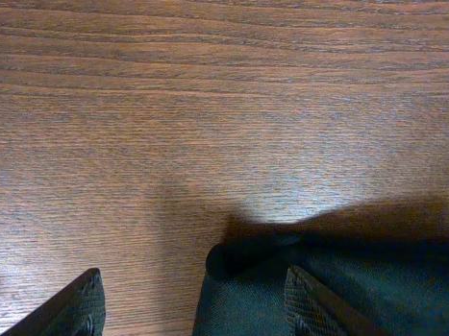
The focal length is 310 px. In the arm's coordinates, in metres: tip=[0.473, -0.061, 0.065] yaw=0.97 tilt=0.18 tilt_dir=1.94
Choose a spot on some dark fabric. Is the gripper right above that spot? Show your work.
Dark fabric: pixel (425, 287)
Going straight down, the gripper lands at: (181, 194)
Error right in the picture ~ 0.144 m
Error up in the picture ~ -0.060 m
Picture right, in the arm's axes = (cos(yaw), sin(yaw)) = (cos(0.97), sin(0.97)) = (0.565, 0.825)
Picture up, in the arm's axes = (-sin(yaw), cos(yaw)) = (-0.825, 0.565)
Move = error right * picture right + error up * picture up = 0.144 * (0.565, 0.825) + (-0.060) * (-0.825, 0.565) = (0.131, 0.085) m
New position = tip + move = (0.473, -0.061) + (0.131, 0.085) = (0.604, 0.024) m
Distance to move = sqrt(0.131**2 + 0.085**2) = 0.156 m
Lined up (within 0.02 m)? 0.156 >= 0.02, so no
